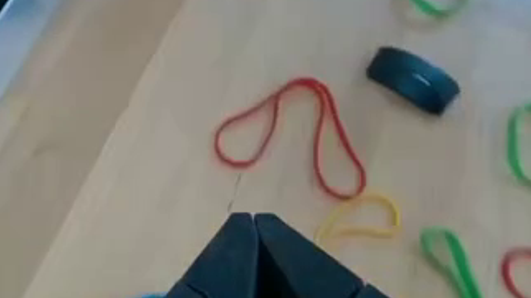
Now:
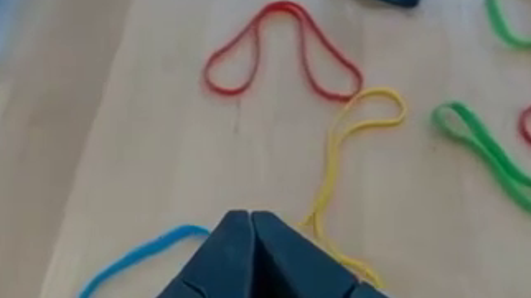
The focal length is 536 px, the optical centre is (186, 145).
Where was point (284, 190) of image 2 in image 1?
hidden
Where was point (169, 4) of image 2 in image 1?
[198, 53]
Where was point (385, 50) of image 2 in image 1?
[396, 155]
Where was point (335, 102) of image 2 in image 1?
[334, 199]
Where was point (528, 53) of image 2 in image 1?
out of view
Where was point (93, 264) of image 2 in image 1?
out of view
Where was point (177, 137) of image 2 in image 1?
[172, 199]
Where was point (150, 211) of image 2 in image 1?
[129, 270]
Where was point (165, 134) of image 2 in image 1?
[162, 193]
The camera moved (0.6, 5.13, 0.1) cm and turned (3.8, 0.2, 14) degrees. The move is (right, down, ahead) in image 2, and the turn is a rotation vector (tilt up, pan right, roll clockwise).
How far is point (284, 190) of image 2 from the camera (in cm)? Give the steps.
In image 1: hidden, so can't triangulate
Depth by eye ≈ 25.9 cm
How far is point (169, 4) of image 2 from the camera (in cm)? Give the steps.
In image 1: (198, 53)
Lens distortion: small
Without the rotation = (198, 53) rotated by (-3.8, -0.2, -14) degrees = (178, 89)
Disparity in y = 89 - 4 = 85 px
Pixels from centre = 89 - 145 = -56 px
Depth = (focal length × move down - pixels from centre × move ahead) / disparity = (536 × 5.13 - (-56) × 0.1) / 85 = (2749.68 - (-5.6)) / 85 = 2755.28 / 85 = 32.4 cm
